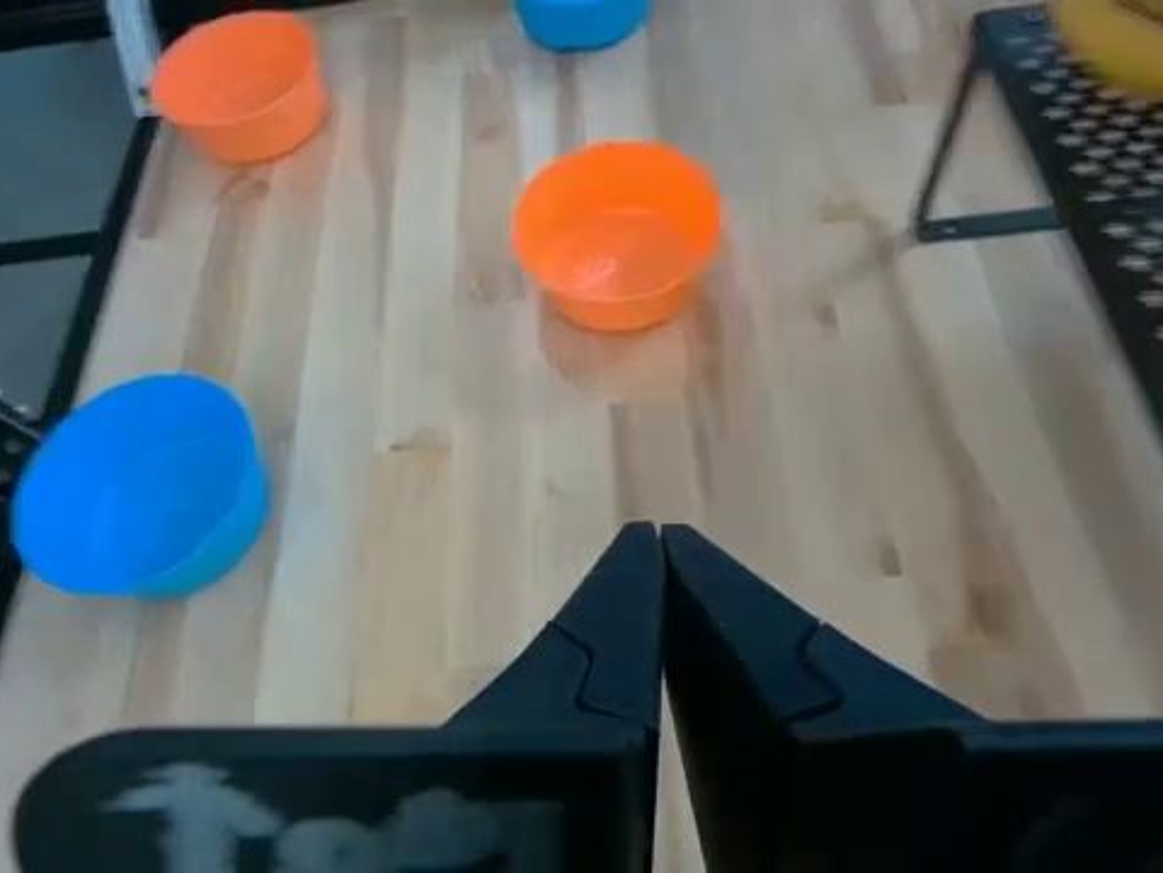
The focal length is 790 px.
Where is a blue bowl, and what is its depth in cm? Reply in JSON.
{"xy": [144, 488], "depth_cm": 42.7}
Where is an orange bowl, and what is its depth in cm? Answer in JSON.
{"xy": [616, 221], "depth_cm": 48.2}
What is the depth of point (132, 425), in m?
0.422
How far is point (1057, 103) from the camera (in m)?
0.321
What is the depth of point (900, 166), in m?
0.494
